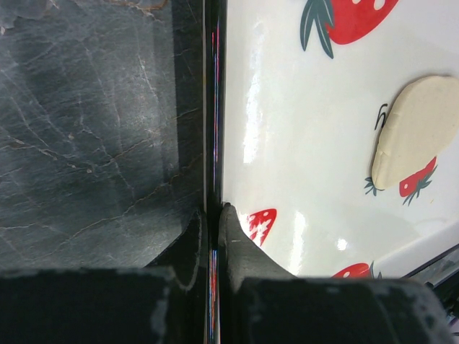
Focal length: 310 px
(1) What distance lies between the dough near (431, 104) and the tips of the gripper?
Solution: Estimated at 16.9 centimetres.
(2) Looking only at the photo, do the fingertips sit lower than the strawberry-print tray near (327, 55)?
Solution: Yes.
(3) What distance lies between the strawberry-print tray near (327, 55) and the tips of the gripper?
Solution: Estimated at 9.4 centimetres.
